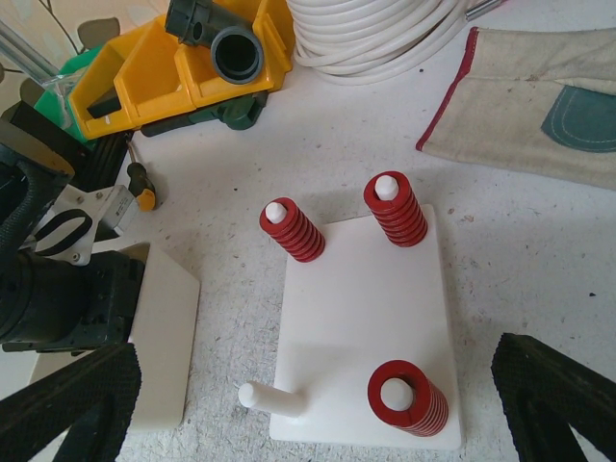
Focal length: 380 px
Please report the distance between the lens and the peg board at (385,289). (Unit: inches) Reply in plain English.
The distance from the camera to the peg board at (385,289) is 10.2 inches.
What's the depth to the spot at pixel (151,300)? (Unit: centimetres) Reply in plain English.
The depth of the spot at pixel (151,300) is 28.4 centimetres.
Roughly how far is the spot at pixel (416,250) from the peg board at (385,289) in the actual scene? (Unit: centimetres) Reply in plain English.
Straight-line distance, the spot at pixel (416,250) to the peg board at (385,289): 3.5 centimetres.
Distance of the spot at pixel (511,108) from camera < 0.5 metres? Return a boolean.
True
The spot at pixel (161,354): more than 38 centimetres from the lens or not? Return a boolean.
False
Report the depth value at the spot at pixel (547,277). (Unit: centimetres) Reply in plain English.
The distance from the camera to the spot at pixel (547,277) is 22.9 centimetres.
